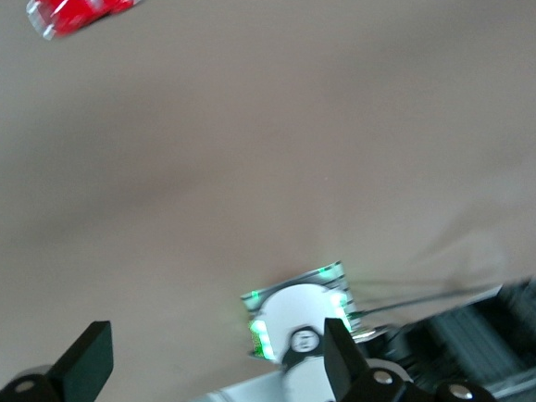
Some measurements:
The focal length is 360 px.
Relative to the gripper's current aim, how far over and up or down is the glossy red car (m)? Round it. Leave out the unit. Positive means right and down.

-0.19, -0.24

